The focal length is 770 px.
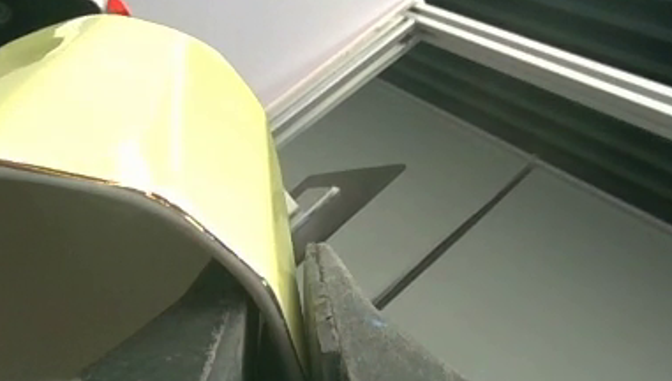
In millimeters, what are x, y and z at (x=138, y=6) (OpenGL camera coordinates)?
(-196, 182, -739)

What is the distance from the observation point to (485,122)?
3.578m

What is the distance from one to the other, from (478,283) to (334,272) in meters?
3.060

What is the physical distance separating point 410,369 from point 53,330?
9.8 centimetres

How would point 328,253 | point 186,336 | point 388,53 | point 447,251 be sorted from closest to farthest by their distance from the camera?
point 186,336, point 328,253, point 388,53, point 447,251

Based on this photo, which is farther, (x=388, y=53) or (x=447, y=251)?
(x=447, y=251)

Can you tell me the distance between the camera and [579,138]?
318.2cm

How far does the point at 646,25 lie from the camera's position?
8.623 ft

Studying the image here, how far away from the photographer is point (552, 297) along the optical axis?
299.6 cm

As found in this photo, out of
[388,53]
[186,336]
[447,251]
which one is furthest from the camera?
[447,251]

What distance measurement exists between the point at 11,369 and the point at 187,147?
2.55 inches

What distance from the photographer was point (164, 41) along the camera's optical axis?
149 mm

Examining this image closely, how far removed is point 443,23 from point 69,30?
784 mm

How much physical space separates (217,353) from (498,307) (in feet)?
9.934

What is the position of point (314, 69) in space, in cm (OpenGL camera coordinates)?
(-2.6, 14.3, -89.7)

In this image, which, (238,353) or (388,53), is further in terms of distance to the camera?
(388,53)

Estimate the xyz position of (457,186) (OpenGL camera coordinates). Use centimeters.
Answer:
(54.5, 2.2, -349.4)

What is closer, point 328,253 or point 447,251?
point 328,253

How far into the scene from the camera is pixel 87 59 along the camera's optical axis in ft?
0.427

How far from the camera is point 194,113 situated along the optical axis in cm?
13.3

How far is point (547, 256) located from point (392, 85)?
4.465 ft

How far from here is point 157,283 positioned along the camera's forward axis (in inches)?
6.37

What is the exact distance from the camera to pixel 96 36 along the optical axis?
0.142 m
